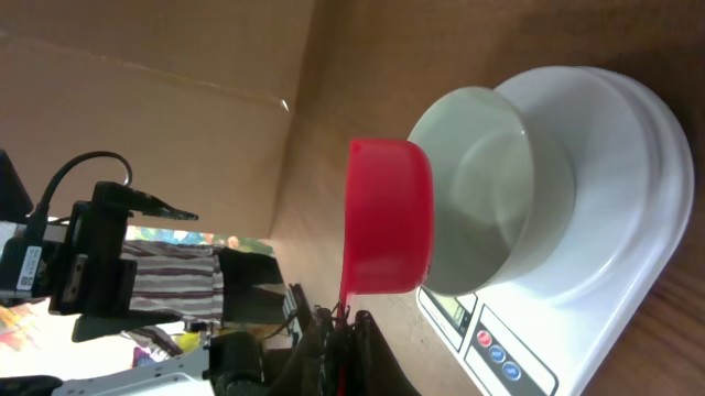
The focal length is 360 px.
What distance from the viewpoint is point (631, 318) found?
0.189m

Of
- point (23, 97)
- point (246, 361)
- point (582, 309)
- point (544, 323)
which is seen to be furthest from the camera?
point (23, 97)

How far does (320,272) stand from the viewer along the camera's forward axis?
0.637 m

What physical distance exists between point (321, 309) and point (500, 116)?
478mm

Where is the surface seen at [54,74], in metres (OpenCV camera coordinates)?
(-0.660, -0.277, 0.792)

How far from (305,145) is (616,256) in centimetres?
70.9

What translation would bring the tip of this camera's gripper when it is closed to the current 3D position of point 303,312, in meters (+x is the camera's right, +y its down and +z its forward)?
(-0.085, 0.180, 0.569)

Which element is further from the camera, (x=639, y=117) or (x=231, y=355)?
(x=231, y=355)

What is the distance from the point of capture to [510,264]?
165mm

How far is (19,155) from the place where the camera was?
829 mm

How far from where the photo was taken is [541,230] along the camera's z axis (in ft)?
0.544

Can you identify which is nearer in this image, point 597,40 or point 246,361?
point 597,40

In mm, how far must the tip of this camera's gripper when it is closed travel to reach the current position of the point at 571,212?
146

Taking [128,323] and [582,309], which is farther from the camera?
[128,323]

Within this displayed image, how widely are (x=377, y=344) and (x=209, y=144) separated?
3.188 feet

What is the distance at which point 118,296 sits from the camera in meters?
0.330

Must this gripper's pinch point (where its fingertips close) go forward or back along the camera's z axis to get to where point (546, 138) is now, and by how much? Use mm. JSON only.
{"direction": "forward", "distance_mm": 84}

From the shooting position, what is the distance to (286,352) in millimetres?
561

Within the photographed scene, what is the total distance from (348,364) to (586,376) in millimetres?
183

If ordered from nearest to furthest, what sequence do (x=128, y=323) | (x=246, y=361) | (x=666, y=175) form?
(x=666, y=175)
(x=128, y=323)
(x=246, y=361)

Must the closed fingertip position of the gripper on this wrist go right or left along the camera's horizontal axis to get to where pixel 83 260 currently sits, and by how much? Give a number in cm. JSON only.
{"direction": "left", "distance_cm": 23.2}

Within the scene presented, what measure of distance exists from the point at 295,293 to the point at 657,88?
0.646 metres

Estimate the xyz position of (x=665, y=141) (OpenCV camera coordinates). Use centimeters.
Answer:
(14.7, -2.6, 16.5)

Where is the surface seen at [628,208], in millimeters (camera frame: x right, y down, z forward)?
(129, 5, 164)

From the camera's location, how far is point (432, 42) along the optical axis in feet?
1.299

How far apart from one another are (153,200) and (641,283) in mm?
372

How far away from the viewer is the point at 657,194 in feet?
0.527
